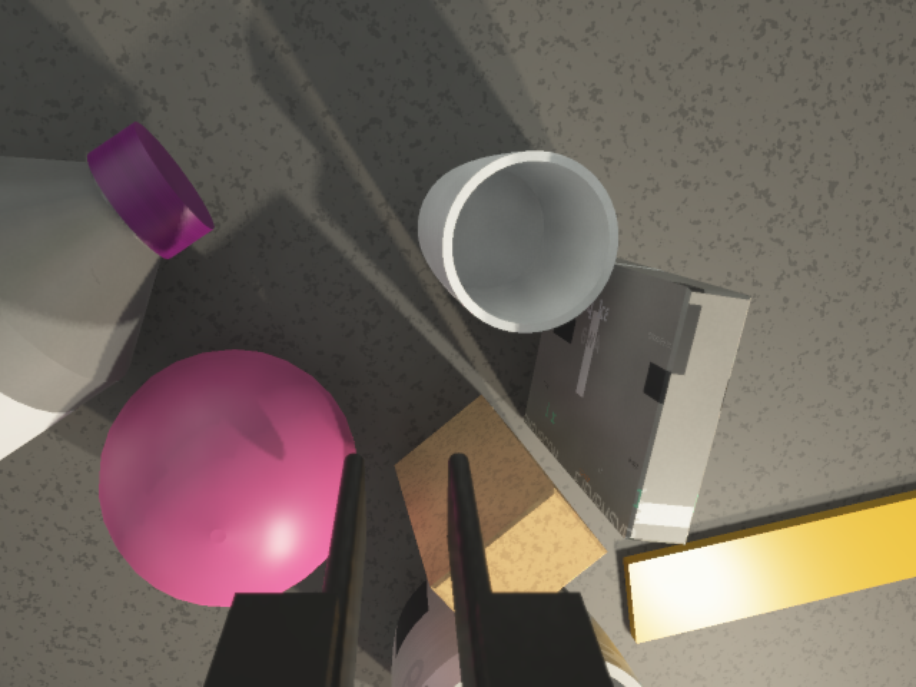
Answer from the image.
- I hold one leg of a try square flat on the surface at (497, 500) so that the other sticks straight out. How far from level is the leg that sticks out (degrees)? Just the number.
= 0
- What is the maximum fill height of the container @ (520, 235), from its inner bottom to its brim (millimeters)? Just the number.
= 44
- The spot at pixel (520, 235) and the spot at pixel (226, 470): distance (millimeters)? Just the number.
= 110
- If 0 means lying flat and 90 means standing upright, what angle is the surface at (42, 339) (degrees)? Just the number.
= 44
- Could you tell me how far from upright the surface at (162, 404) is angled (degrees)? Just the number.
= 27
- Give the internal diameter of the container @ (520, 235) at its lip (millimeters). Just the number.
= 38
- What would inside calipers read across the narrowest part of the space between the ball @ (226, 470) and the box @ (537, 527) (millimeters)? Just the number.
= 16
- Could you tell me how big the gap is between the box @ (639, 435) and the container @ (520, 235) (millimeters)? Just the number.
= 5
